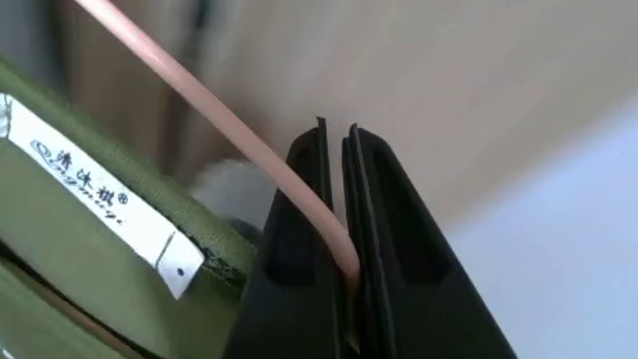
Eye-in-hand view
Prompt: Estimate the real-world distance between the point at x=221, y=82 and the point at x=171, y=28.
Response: 16.5 centimeters

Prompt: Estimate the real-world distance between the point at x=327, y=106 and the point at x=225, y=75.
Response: 23.3 centimeters

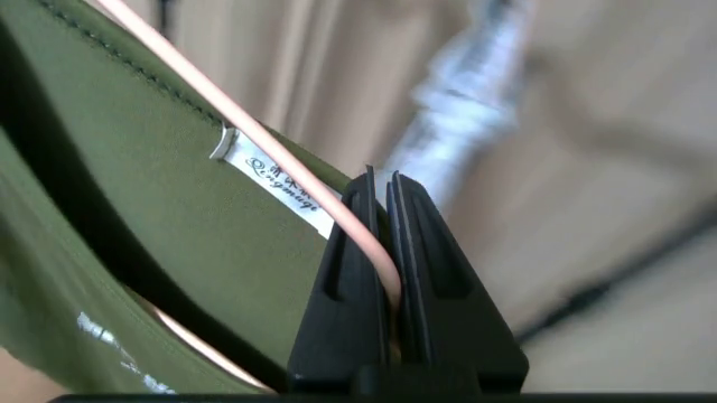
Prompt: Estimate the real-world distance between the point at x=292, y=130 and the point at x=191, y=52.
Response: 31.0 centimeters

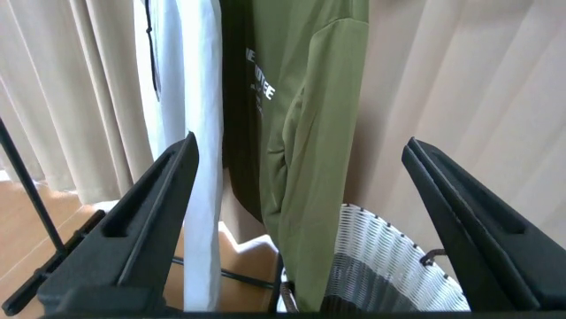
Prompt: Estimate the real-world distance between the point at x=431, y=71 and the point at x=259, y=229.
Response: 76.8 centimeters

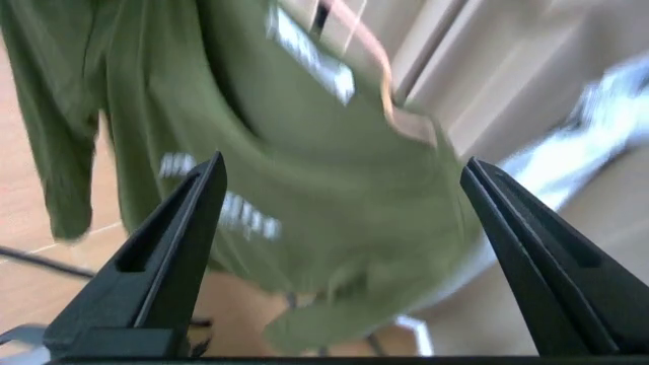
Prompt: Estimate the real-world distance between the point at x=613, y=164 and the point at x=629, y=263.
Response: 18.6 centimeters

